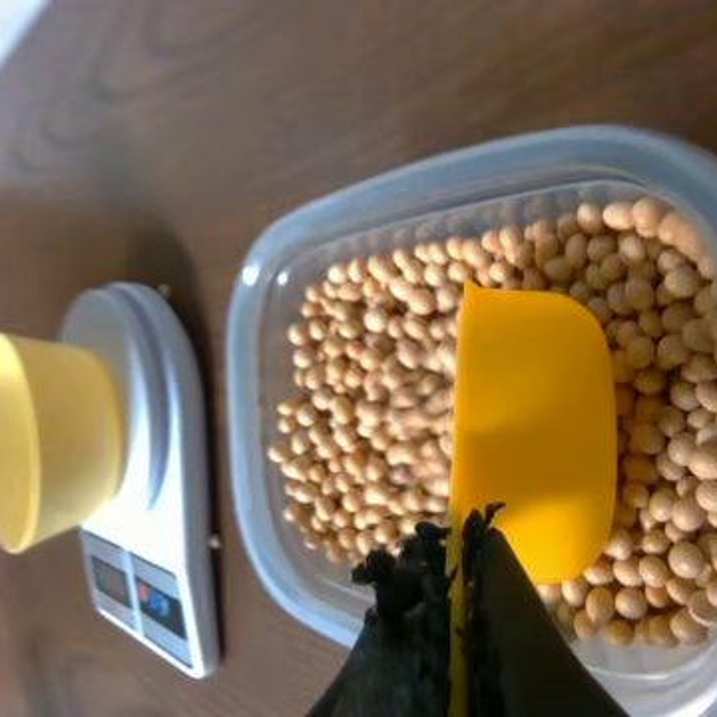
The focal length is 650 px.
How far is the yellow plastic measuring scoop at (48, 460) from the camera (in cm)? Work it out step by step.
Real size ~ 10.0 cm
Edge pixels: (43, 341), (52, 534)
Size in the image = sqrt((52 - 43)**2 + (534 - 341)**2) = 193 px
Depth = focal length * real size / size in the image = 650 * 10.0 / 193 = 33.7 cm
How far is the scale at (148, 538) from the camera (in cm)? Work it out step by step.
Real size ~ 22.0 cm
Edge pixels: (123, 282), (159, 655)
Size in the image = sqrt((159 - 123)**2 + (655 - 282)**2) = 375 px
Depth = focal length * real size / size in the image = 650 * 22.0 / 375 = 38.1 cm
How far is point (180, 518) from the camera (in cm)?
34.2
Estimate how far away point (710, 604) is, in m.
0.117
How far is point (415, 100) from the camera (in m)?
0.248
